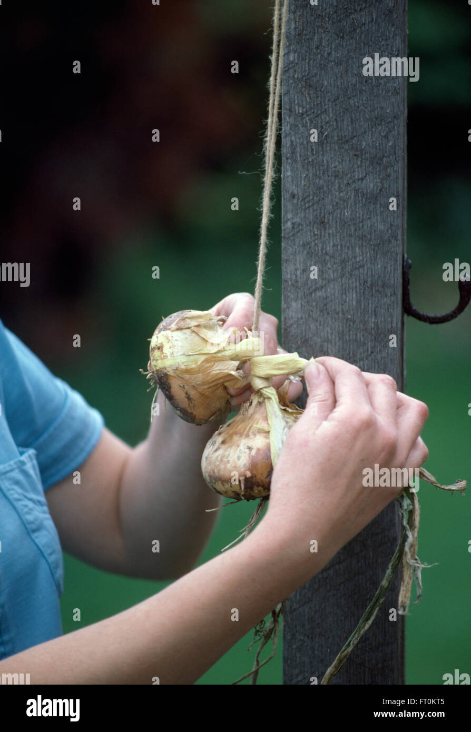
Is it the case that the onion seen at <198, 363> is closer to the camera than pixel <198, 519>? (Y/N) Y
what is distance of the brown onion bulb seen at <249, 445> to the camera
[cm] 74 cm
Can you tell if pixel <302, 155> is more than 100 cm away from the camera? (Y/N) N
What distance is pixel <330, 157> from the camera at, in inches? 32 in
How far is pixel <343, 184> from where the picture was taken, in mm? 810 mm
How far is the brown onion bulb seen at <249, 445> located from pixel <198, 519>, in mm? 285 mm
